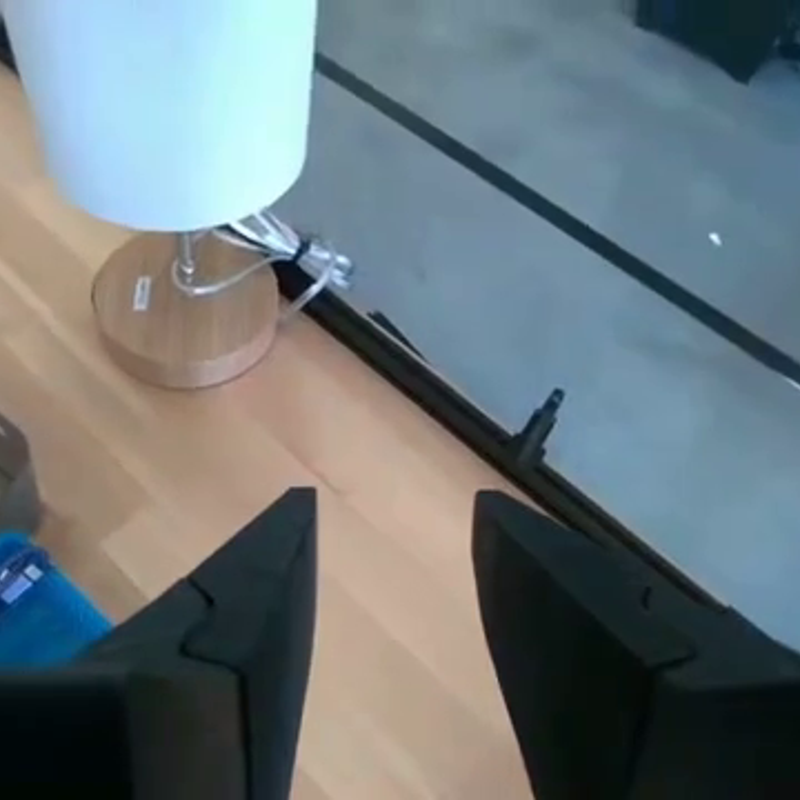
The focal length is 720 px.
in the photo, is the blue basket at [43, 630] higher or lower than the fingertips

lower

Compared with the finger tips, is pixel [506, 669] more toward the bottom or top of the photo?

bottom

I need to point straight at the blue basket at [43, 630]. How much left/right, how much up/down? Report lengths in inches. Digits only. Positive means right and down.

[-6.8, +8.0]

